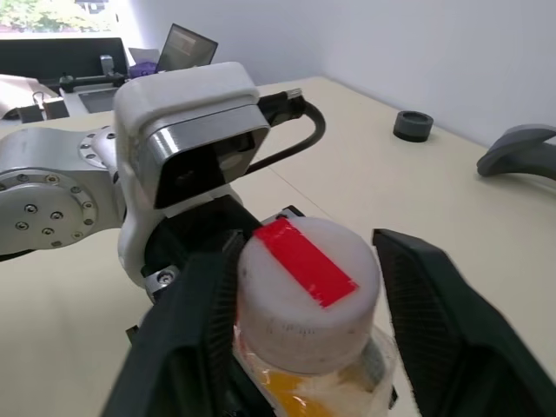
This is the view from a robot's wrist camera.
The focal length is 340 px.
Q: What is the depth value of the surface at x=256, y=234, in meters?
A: I'd say 0.102m.
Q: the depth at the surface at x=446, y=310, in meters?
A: It's roughly 0.064m from the lens.
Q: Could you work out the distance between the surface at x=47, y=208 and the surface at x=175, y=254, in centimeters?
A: 8.5cm
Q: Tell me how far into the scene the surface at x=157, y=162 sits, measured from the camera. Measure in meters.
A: It's roughly 0.098m from the lens.
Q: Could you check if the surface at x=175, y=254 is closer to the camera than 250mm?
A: Yes
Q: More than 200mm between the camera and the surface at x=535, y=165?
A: Yes
